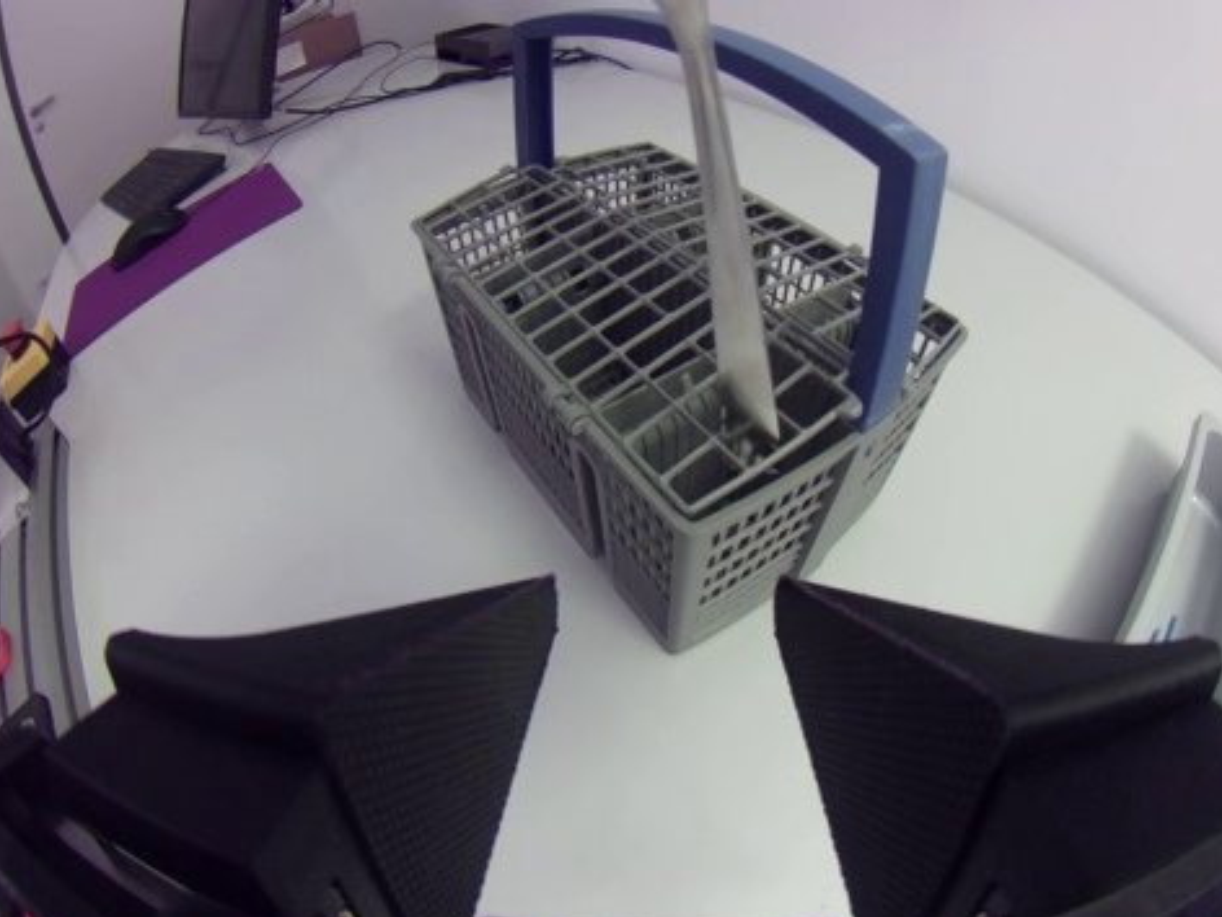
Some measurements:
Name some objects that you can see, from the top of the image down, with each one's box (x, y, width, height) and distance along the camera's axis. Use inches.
- gray dishwasher cutlery basket: [414, 13, 552, 640]; 8.8 in
- brown cardboard box: [277, 13, 85, 67]; 58.8 in

